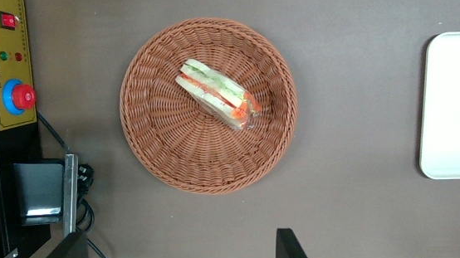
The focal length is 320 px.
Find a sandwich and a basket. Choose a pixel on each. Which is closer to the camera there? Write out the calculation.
Sandwich: pixel (219, 93), depth: about 47.1 cm
Basket: pixel (140, 118), depth: about 56.4 cm
Depths: 47.1 < 56.4
Closer to the camera: sandwich
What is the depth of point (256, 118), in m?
0.575
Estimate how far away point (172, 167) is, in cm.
57.5
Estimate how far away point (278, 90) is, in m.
0.546
